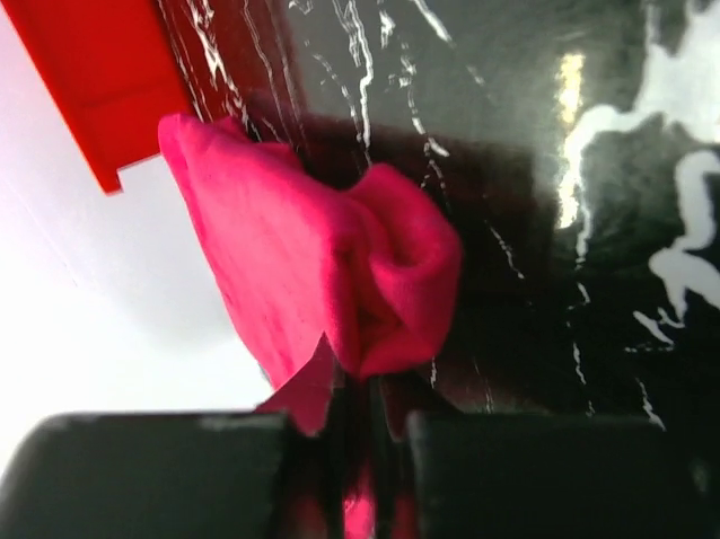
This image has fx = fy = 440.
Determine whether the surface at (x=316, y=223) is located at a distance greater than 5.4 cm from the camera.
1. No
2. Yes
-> 2.
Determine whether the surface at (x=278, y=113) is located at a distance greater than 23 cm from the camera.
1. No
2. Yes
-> 1.
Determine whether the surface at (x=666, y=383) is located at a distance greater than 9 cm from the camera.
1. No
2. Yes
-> 1.
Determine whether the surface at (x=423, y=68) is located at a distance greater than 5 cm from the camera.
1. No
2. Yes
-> 2.
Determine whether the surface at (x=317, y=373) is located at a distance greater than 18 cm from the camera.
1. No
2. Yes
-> 1.
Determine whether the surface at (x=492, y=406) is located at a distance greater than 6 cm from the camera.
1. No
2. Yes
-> 2.
